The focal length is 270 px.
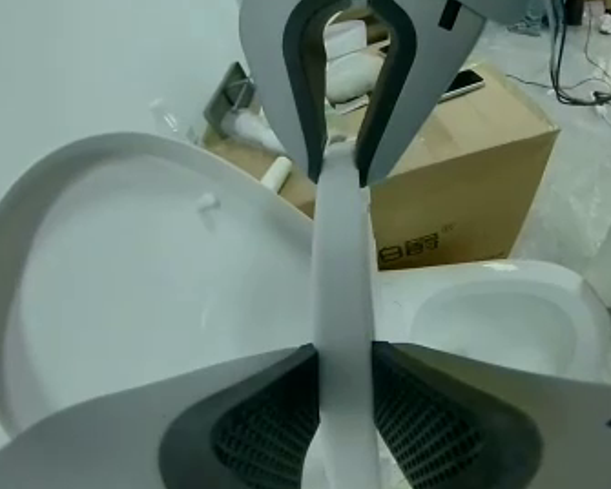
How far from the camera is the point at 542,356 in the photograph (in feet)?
1.715

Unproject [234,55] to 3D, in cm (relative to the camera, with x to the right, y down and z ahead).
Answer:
(-34.2, -83.7, 107.0)

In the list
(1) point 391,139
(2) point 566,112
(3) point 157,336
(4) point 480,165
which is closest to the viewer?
(1) point 391,139

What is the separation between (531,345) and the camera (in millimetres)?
556

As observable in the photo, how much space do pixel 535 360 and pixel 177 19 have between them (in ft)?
4.732

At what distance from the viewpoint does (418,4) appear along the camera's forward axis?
0.078 metres

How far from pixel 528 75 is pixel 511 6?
1.969m

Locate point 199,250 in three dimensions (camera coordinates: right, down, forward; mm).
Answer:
(-120, 9, 310)

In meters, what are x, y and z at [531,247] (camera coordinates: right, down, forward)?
(0.818, 0.030, 0.818)

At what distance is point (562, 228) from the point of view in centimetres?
79.1

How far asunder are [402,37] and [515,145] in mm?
437

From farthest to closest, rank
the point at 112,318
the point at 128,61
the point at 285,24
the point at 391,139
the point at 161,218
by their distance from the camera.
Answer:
the point at 128,61 → the point at 161,218 → the point at 112,318 → the point at 391,139 → the point at 285,24

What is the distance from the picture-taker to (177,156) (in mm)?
276

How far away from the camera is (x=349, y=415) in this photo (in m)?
0.102

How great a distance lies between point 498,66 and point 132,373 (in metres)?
2.194

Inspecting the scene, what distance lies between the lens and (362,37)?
1.446m

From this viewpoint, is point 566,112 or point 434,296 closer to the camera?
point 434,296

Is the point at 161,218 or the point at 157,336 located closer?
the point at 157,336

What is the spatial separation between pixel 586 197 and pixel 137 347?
143.6 centimetres

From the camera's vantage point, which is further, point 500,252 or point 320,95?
point 500,252

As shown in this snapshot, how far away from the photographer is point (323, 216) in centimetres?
12.5

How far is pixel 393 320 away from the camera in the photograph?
0.530 meters

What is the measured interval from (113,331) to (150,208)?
121 mm
